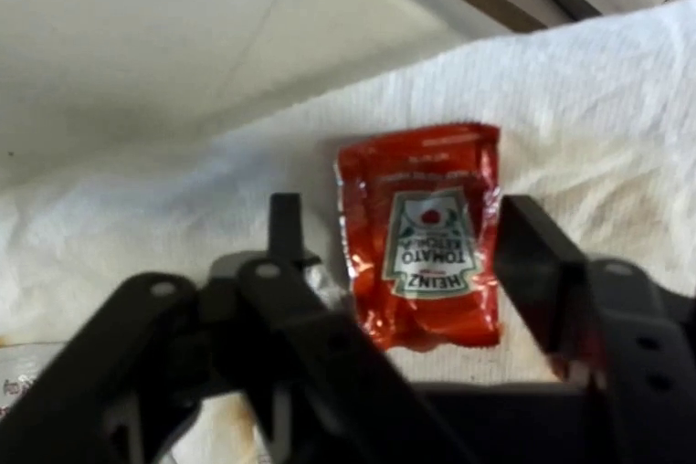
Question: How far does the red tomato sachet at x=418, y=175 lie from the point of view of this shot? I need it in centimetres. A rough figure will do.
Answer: 16

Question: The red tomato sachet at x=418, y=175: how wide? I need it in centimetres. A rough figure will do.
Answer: 4

